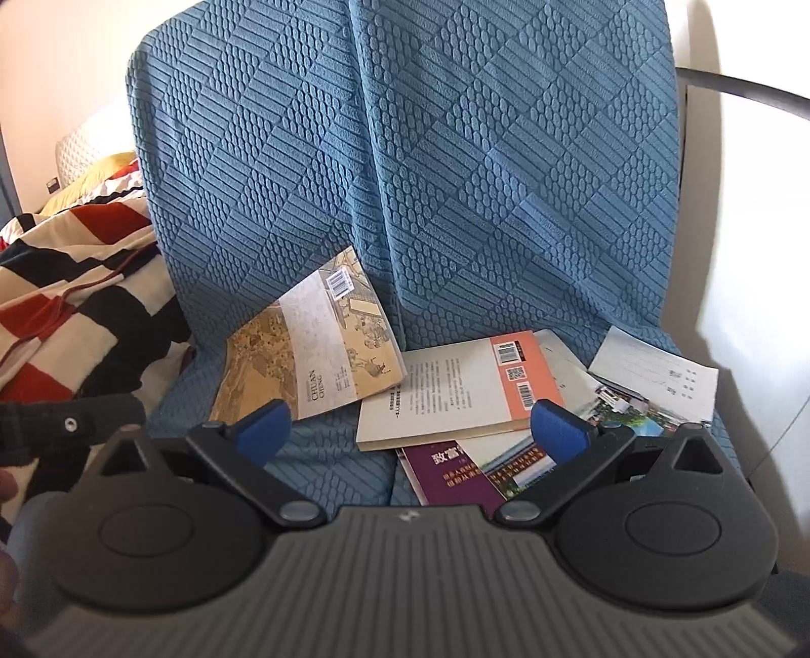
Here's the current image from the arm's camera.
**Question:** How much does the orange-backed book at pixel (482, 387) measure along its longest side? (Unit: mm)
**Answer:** 202 millimeters.

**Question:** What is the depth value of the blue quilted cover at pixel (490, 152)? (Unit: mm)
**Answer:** 347 millimeters.

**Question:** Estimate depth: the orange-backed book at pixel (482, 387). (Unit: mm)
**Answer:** 378 millimeters.

